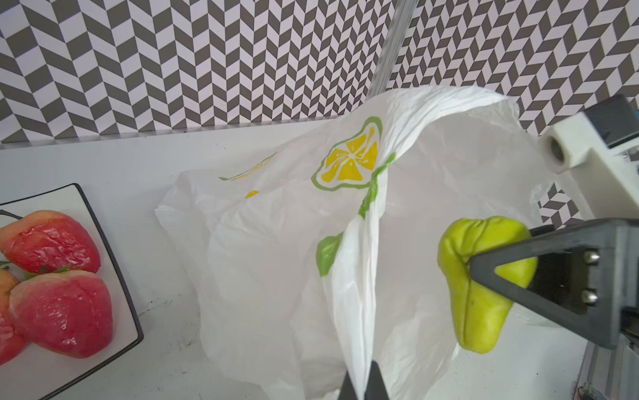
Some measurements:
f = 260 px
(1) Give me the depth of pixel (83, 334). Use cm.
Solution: About 23.7 cm.
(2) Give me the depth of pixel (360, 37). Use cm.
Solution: About 62.4 cm.
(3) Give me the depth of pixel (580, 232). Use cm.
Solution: About 12.6 cm.
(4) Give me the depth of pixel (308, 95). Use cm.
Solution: About 64.2 cm.
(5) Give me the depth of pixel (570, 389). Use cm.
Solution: About 33.6 cm.
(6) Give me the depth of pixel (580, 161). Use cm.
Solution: About 15.8 cm.
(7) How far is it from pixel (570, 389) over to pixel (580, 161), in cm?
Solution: About 40.5 cm.
